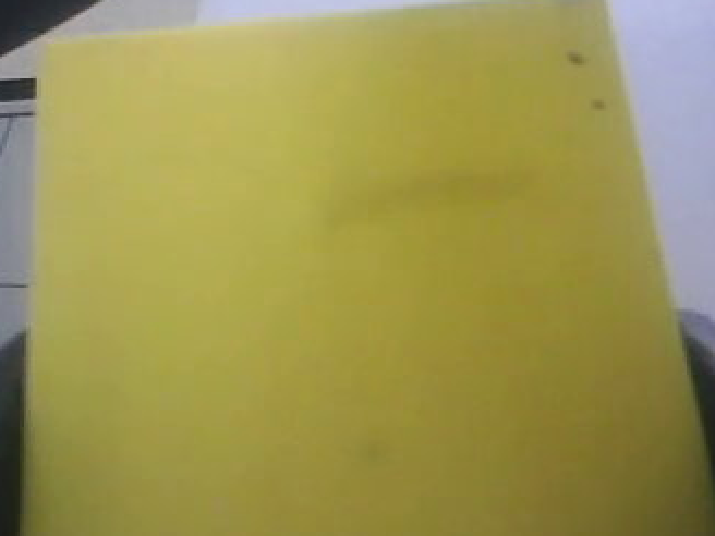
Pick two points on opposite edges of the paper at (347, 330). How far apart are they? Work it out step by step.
Physical span ≈ 5.8 cm
Endpoints: (30, 361), (668, 300)
Span in the image = sqrt((668 - 30)^2 + (361 - 300)^2) = 641 px
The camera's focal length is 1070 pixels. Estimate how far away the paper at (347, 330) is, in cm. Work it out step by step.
Depth = focal length * physical span / span in the image = 1070 * 5.8 / 641 = 9.7 cm
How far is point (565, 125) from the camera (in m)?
0.10
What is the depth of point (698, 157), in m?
0.17
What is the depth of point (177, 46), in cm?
10.9
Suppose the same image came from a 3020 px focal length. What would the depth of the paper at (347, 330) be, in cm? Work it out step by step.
Depth = focal length * physical span / span in the image = 3020 * 5.8 / 641 = 27.3 cm
